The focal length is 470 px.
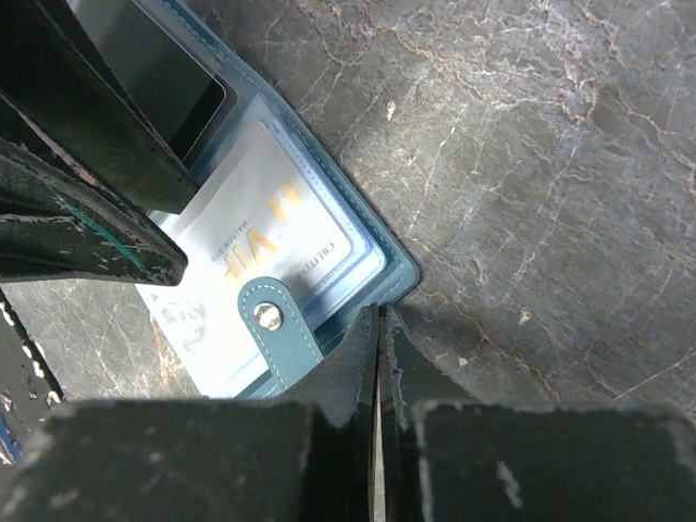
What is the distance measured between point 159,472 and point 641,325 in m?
0.124

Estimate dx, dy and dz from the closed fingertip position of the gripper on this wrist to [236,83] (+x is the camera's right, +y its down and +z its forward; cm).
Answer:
(-4.6, -7.5, 0.6)

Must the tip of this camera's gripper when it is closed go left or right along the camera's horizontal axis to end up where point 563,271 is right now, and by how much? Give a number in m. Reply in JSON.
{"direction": "right", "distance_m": 0.049}

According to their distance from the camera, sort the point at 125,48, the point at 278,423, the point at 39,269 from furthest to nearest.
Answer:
the point at 125,48 → the point at 39,269 → the point at 278,423

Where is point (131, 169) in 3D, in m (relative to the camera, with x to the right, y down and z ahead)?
(-0.071, -0.030, 0.160)

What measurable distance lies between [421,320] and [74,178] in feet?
0.333

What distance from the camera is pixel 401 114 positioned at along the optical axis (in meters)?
0.140

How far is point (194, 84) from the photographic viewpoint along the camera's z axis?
16.2cm

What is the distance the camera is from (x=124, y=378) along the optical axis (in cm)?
22.6

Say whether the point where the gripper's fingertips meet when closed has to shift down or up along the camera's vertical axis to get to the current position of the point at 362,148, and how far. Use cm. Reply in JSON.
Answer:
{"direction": "up", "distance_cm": 5.3}

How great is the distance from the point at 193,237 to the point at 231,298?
0.087 feet

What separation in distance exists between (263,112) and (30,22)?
2.44 inches

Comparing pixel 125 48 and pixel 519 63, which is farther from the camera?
pixel 125 48

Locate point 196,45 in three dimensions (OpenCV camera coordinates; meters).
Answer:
(-0.050, -0.071, 0.159)

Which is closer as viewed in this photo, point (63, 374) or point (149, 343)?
point (149, 343)

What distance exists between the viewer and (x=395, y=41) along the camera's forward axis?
5.41 inches

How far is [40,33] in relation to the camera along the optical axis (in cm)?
12.9

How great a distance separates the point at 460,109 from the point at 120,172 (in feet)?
0.367

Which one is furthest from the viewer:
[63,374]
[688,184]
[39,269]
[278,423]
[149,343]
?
[63,374]

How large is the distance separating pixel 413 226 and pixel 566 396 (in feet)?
0.218

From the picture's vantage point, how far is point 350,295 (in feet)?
0.484

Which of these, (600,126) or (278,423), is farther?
(600,126)

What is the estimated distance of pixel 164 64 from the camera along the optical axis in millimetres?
166

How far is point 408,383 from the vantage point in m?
0.084

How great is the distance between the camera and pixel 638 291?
0.116 m

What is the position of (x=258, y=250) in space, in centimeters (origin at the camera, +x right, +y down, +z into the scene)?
(-3.0, -0.3, 16.1)

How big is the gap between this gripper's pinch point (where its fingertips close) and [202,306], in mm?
69
